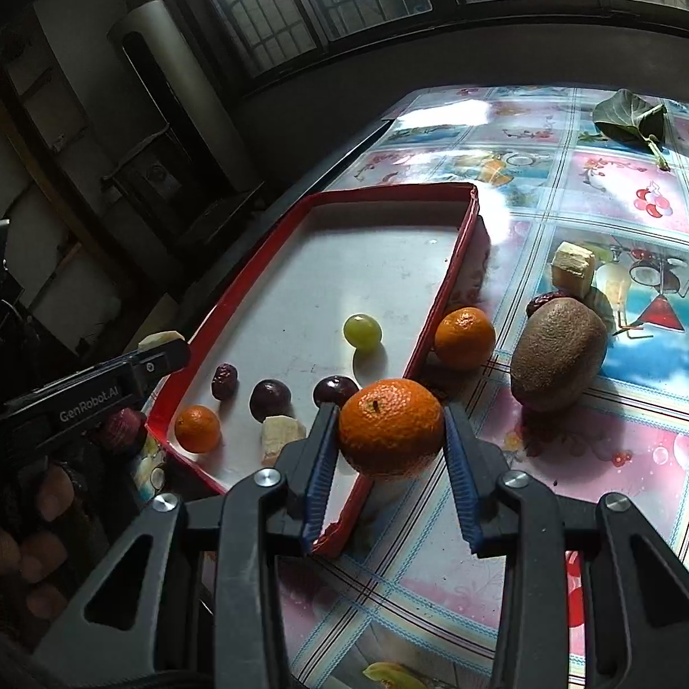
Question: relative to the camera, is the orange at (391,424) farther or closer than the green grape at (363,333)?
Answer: closer

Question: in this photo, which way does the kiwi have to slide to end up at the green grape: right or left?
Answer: left

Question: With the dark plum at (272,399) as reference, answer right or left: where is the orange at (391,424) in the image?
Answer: right

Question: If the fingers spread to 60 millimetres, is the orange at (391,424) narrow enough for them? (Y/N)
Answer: Y.

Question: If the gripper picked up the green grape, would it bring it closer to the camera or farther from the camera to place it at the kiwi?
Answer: closer

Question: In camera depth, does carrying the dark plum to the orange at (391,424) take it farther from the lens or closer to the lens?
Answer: closer

